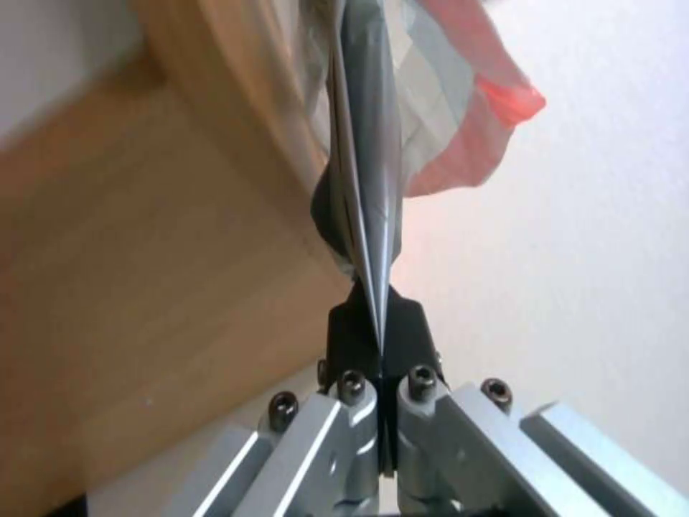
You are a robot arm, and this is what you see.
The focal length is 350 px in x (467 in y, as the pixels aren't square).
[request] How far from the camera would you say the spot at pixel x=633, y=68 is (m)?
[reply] 0.357 meters
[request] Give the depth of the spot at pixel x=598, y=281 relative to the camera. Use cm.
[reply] 33.0 centimeters
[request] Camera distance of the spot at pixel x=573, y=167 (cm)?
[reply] 35.4 centimeters
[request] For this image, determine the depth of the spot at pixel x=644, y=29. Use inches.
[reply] 14.2 inches
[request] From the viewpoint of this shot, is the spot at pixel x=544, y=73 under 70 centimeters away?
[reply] yes
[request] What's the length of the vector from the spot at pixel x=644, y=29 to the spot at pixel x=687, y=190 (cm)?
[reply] 13.6 centimeters
